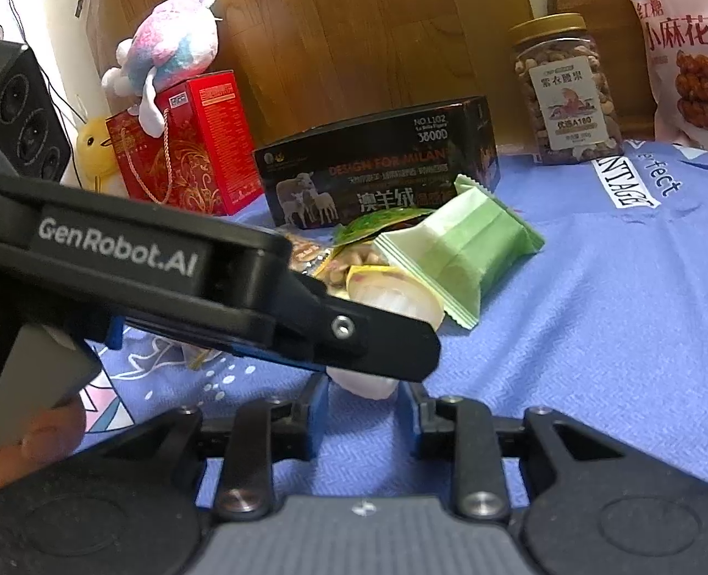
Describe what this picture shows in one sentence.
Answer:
A black gripper reaches over a table with a blue cloth, where there are packaged snacks, a black box, a red box, a clear jar and some plush toys.
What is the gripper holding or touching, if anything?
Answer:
A whitish, translucent cup-like object
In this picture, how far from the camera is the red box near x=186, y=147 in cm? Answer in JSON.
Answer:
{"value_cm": 50.5}
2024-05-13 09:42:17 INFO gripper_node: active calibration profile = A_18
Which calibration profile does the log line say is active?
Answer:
A_18
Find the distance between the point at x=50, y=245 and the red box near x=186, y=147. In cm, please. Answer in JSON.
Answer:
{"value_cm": 51.0}
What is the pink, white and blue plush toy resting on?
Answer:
The plush toy is on top of the red box.
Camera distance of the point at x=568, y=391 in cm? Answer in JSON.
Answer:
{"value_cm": 12.1}
